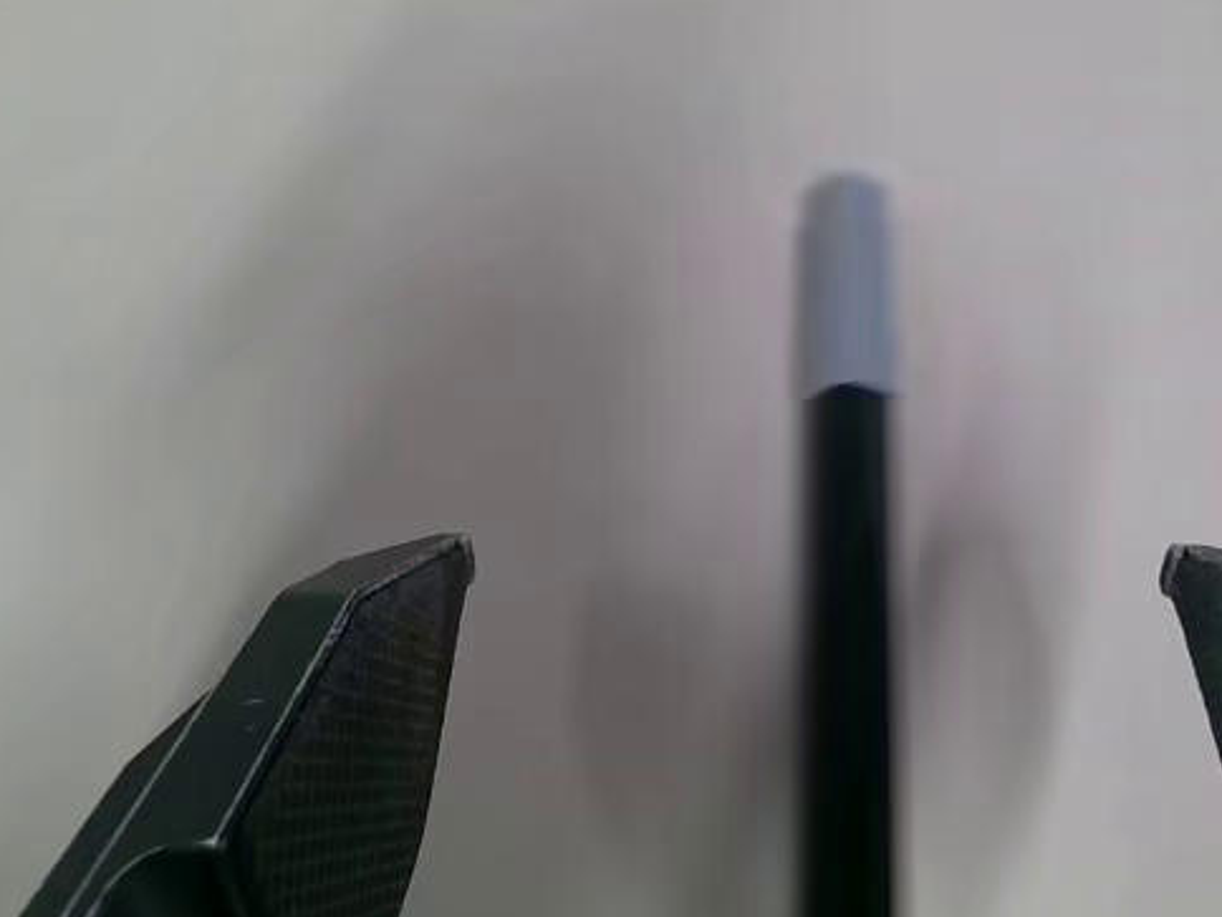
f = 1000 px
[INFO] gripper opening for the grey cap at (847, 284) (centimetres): 1.5
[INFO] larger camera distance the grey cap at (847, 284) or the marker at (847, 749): grey cap
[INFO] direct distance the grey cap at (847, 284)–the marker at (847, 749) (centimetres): 7.0
